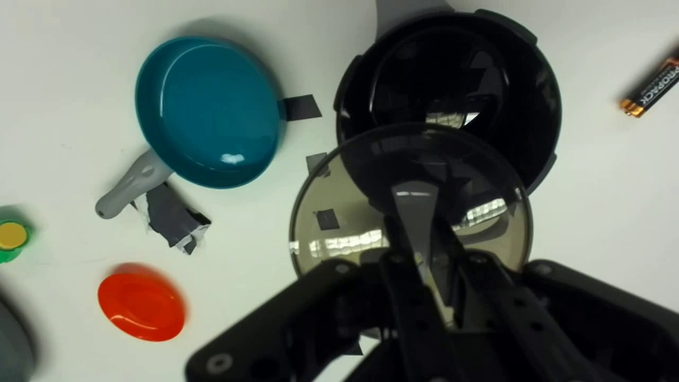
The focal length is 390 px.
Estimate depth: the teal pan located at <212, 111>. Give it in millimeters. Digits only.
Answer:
305
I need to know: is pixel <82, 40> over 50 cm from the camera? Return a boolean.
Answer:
false
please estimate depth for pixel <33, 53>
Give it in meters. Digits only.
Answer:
0.313
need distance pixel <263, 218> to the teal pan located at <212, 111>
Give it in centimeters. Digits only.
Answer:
10.2
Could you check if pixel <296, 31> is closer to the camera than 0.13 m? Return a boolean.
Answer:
false
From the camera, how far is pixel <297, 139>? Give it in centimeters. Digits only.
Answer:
30.6
